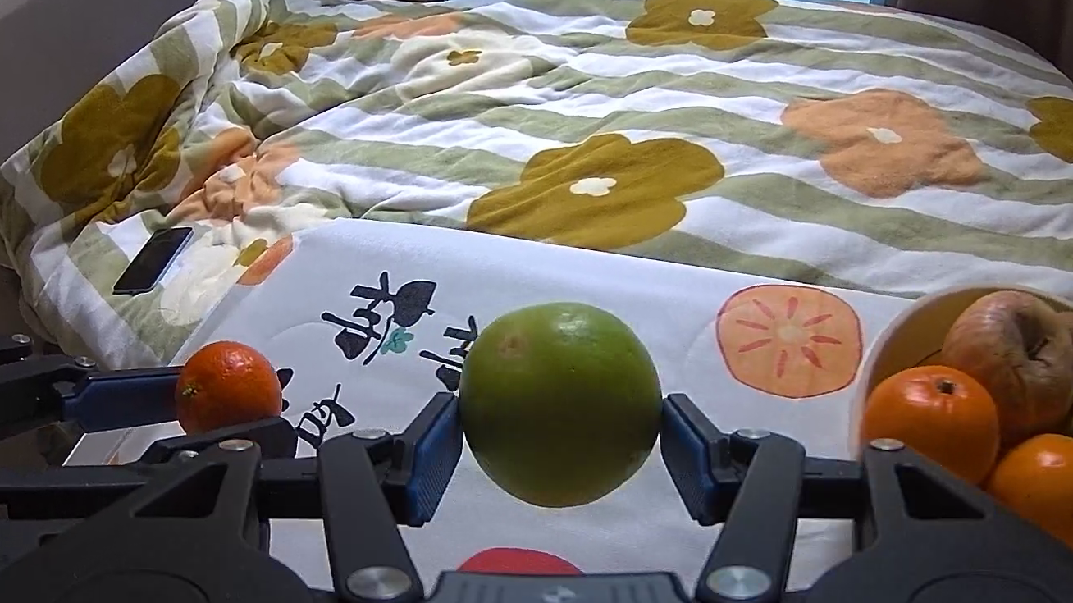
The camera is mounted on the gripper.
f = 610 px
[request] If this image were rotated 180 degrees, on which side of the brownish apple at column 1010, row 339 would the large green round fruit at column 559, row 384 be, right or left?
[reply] right
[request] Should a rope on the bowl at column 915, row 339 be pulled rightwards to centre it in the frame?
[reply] no
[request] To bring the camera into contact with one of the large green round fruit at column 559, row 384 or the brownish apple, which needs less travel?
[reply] the large green round fruit
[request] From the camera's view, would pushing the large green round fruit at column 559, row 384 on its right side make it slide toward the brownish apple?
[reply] no
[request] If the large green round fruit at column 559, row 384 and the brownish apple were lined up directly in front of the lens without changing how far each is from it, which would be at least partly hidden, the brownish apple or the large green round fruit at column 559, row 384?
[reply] the brownish apple
